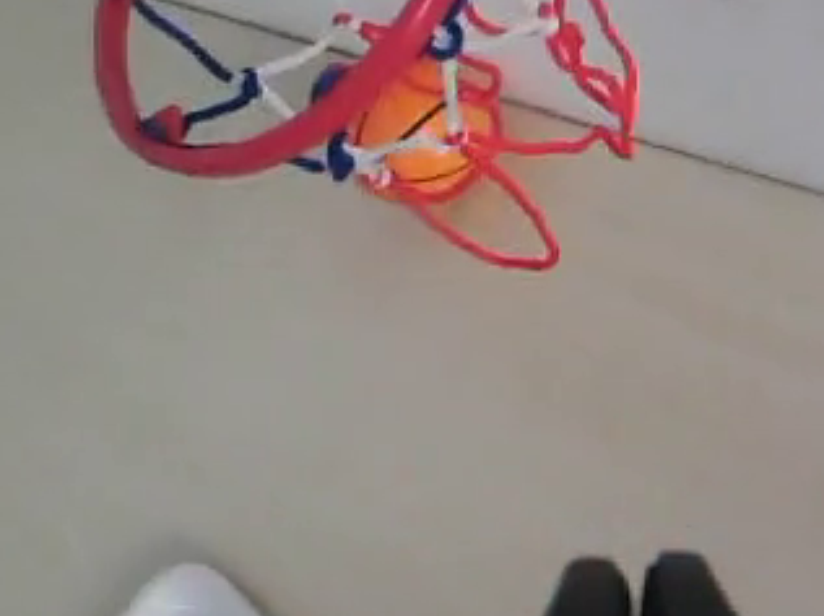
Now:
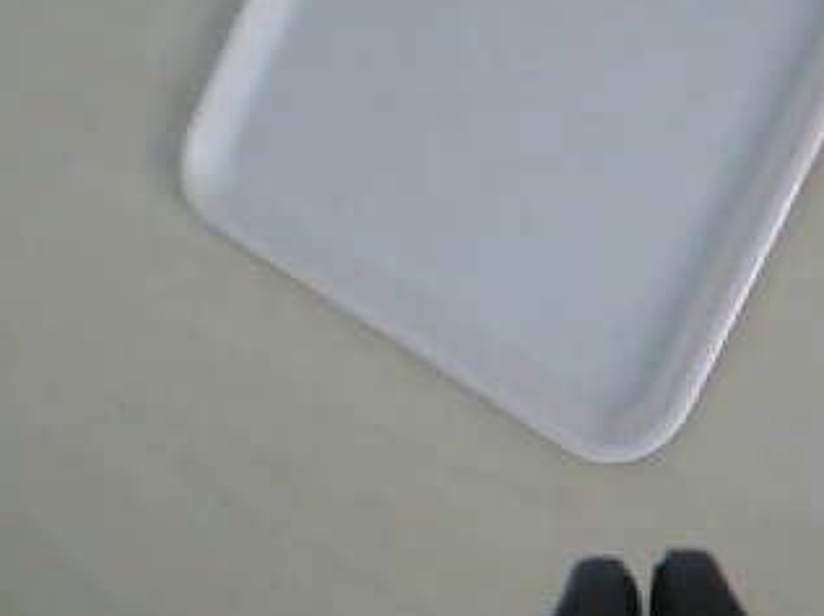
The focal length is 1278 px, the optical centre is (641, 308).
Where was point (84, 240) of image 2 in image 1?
out of view
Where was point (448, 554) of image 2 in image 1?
out of view
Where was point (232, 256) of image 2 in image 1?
out of view
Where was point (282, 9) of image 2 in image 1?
out of view
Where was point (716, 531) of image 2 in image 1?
out of view
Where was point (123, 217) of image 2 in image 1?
out of view
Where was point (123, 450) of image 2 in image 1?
out of view
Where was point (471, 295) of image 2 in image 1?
out of view
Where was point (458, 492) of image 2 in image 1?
out of view
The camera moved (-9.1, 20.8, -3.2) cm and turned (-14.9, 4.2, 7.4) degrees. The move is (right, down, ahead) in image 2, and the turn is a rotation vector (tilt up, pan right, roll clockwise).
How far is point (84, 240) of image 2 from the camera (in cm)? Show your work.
Same point in image 1: out of view, so can't triangulate
Depth by eye ≈ 56.6 cm
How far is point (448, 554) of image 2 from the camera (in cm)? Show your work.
Same point in image 1: out of view, so can't triangulate
Depth by eye ≈ 44.8 cm
